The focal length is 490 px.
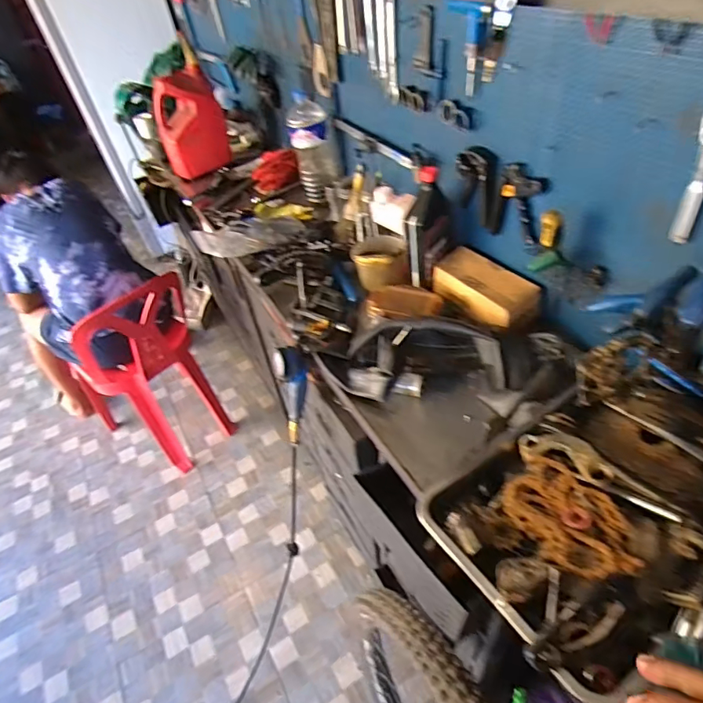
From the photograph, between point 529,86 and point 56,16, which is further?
point 56,16

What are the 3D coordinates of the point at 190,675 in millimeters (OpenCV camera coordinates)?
(-446, 895, 1342)

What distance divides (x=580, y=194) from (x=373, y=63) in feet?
1.851

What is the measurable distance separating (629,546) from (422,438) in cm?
34.0

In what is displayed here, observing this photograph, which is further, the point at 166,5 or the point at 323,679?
the point at 166,5

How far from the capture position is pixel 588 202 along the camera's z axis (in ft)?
2.499

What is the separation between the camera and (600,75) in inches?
25.38

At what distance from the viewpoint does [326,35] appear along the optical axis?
113.8 cm

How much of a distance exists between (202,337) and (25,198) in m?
0.980

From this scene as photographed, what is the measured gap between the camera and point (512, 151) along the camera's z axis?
83.4 cm

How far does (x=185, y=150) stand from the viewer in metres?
1.615

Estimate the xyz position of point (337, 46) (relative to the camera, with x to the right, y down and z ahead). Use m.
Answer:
(-0.032, -0.705, 1.123)

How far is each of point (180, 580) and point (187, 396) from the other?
2.702 feet

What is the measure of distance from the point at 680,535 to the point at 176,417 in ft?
6.030

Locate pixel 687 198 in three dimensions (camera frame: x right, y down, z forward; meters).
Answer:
(0.427, -0.194, 0.617)

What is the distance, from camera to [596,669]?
0.478m

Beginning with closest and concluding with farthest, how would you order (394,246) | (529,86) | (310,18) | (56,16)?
(529,86) → (394,246) → (310,18) → (56,16)

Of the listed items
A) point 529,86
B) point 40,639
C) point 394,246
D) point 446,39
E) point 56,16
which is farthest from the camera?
point 56,16

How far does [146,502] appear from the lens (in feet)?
5.738

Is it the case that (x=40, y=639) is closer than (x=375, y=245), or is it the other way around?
(x=375, y=245)

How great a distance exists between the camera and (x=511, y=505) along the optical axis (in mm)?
614

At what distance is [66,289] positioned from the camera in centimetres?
152.6

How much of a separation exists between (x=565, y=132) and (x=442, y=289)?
0.377 meters
